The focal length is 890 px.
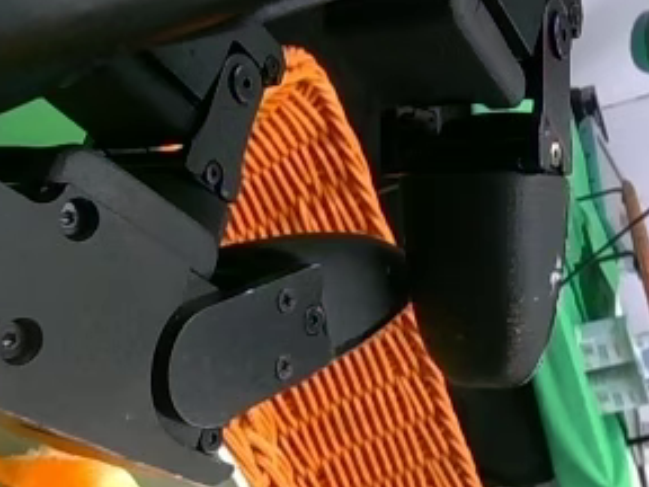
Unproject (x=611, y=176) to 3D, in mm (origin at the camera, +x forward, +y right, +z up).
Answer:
(1645, 549, 126)

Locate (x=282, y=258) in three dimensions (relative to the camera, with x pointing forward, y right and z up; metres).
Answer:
(0.118, -0.005, -0.002)

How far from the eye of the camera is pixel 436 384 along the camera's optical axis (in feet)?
1.39

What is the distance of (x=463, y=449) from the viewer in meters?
0.44

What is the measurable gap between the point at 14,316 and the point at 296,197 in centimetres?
32.6

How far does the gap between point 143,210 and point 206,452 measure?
2.9 cm

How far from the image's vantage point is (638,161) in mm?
1913

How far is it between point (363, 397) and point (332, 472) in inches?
1.50

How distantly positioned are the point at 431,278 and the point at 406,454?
0.30 meters

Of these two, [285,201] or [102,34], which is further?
[285,201]

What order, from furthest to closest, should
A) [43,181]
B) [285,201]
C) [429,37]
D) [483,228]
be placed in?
[285,201] > [483,228] > [429,37] > [43,181]

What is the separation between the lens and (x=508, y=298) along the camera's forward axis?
14.0 cm

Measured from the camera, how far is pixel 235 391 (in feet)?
0.35

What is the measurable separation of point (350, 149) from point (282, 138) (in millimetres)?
31

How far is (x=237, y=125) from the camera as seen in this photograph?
0.405ft

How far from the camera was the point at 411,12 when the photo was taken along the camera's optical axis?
11.0 cm

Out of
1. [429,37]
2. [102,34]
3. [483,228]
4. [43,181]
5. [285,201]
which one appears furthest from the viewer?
[285,201]

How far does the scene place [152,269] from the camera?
3.79 inches

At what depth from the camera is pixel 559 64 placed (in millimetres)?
130

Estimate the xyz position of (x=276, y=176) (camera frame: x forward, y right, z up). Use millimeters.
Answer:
(401, -21, 30)

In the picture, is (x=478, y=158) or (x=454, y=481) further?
(x=454, y=481)

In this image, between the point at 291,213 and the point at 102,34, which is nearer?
the point at 102,34

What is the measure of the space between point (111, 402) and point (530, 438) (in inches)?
33.82
